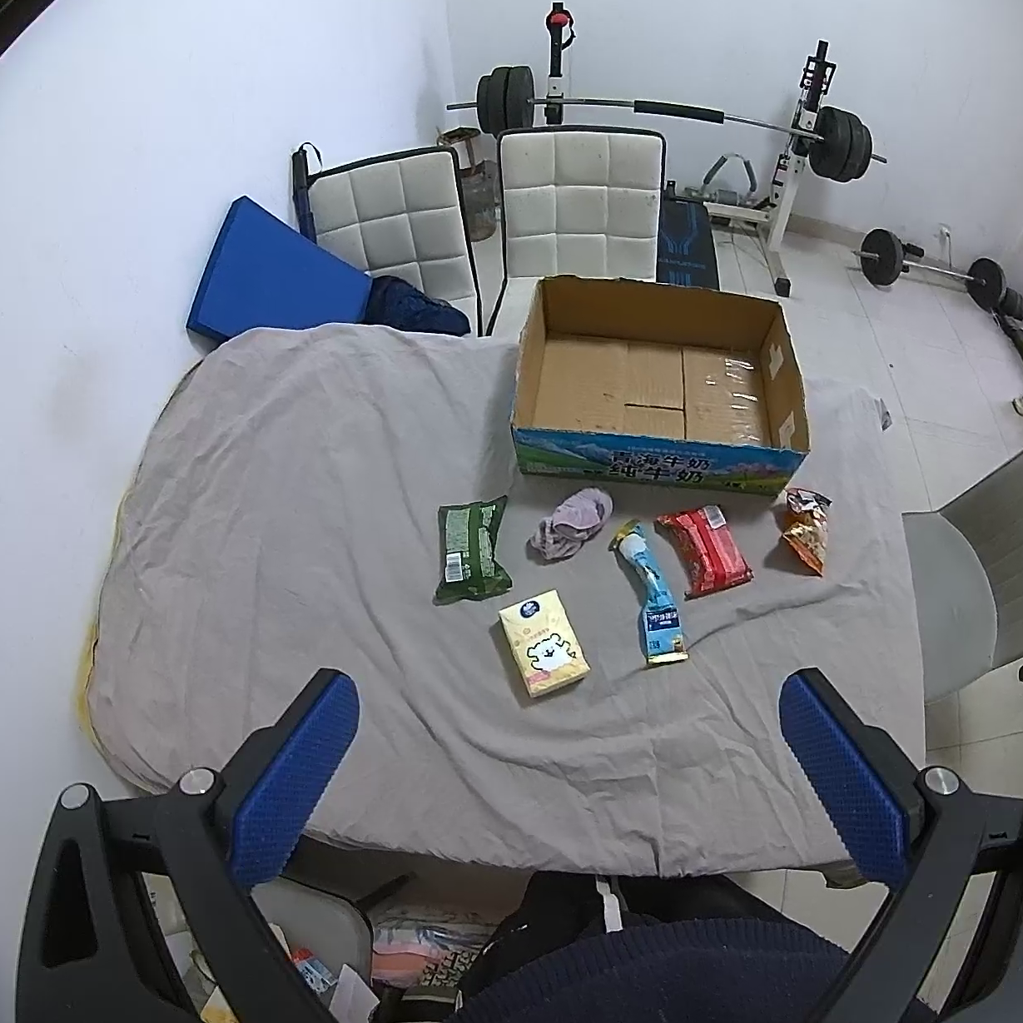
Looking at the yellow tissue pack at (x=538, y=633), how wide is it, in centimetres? 6 cm
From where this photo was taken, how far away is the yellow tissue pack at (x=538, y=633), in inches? 19 in
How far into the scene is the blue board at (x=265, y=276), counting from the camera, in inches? 30 in
